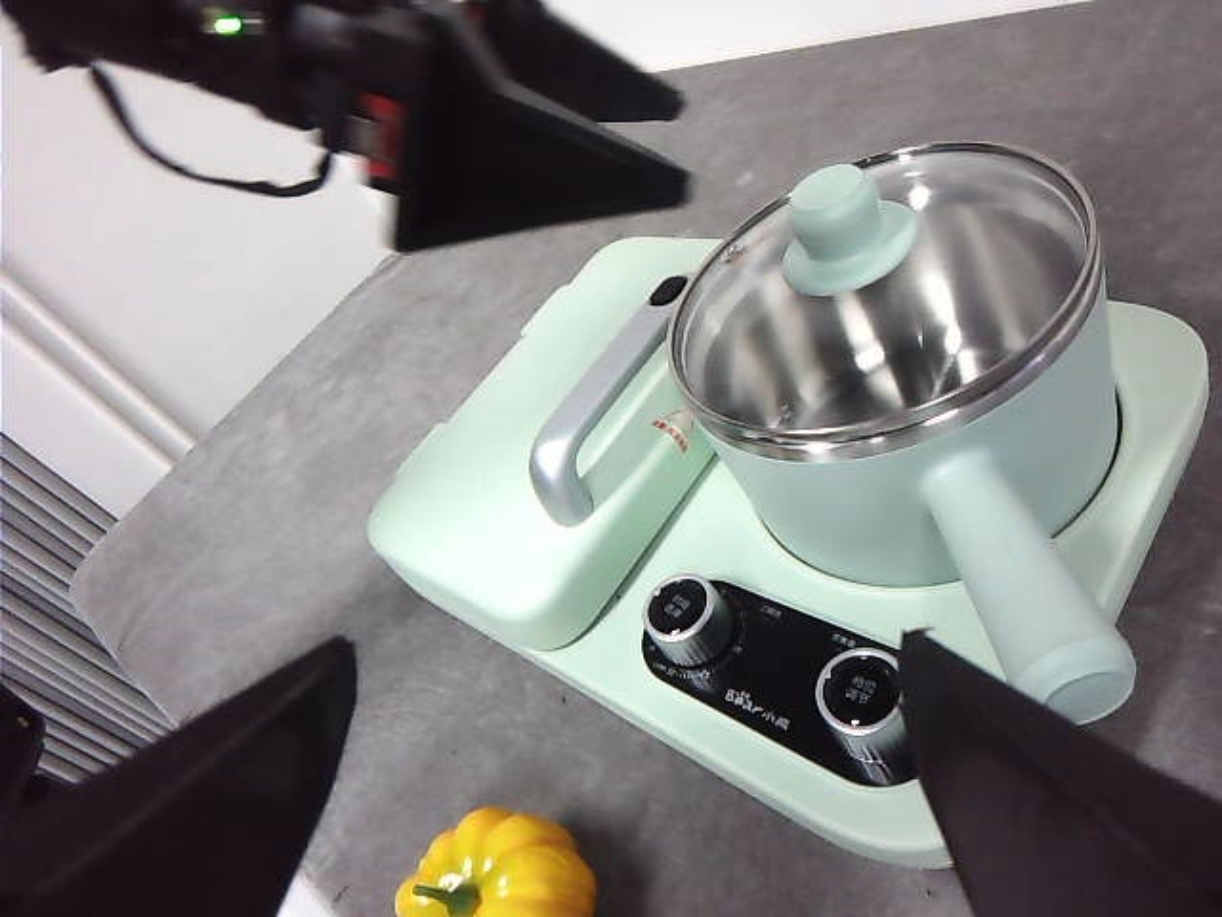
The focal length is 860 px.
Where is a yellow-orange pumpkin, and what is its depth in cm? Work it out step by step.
Position in the image: (493, 872)
Opposite edges: (421, 861), (585, 861)
Size in the image = 585 − 421 = 164 px
Real size ≈ 7.0 cm
Distance from the camera = focal length × real size / size in the image = 860 × 7.0 / 164 = 36.7 cm
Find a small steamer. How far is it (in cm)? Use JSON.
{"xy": [953, 459], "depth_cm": 27.4}
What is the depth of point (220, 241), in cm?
113.9
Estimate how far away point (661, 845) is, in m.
0.369
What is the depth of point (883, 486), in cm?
28.6
